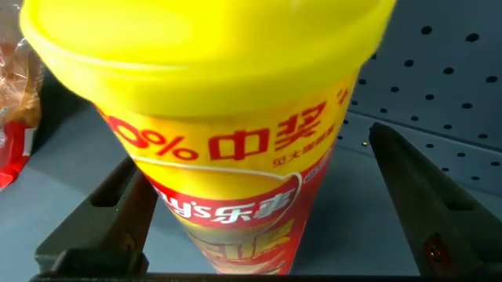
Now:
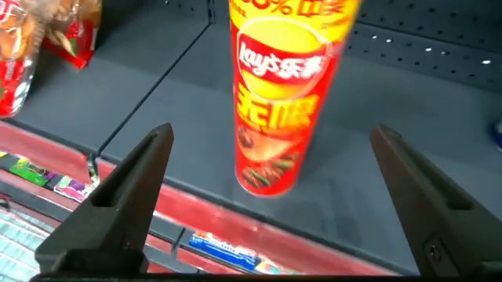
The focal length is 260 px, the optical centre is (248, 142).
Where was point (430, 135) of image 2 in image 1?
out of view
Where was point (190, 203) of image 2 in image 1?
out of view
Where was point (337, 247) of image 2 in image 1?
out of view
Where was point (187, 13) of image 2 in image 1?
hidden
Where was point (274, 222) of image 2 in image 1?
out of view
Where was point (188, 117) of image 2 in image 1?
out of view
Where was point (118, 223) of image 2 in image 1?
on the gripper
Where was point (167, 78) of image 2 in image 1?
hidden
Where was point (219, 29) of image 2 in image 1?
hidden
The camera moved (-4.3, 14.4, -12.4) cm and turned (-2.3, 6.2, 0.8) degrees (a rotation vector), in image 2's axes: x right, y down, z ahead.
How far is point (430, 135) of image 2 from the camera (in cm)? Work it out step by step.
Match in image 1: out of view, so can't triangulate
Estimated depth ~ 31.2 cm
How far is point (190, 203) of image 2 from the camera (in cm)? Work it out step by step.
Match in image 1: out of view, so can't triangulate
Estimated depth ~ 25.9 cm
